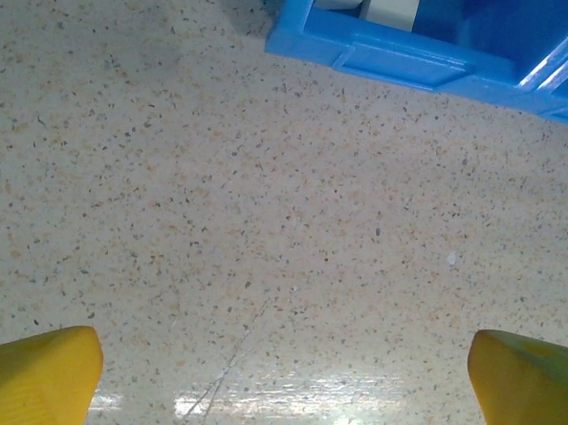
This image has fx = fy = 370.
### How far away from the viewer does pixel (506, 81) sit?
20.6cm.

### Figure out whether pixel (307, 153) or pixel (56, 175) is nearer the camera.
Pixel (56, 175).

### From this vantage point, how far off is pixel (296, 79)?
23.7cm.

### Depth difference? pixel (544, 273) vs. pixel (72, 69).
9.0cm.

### Estimate how far from the lens pixel (531, 64) is.
19.9cm.

### How far apart, point to point, are pixel (296, 79) and pixel (506, 81)?
12.0cm.

### Give an estimate of the distance between pixel (72, 69) and pixel (544, 273).
36.0cm.

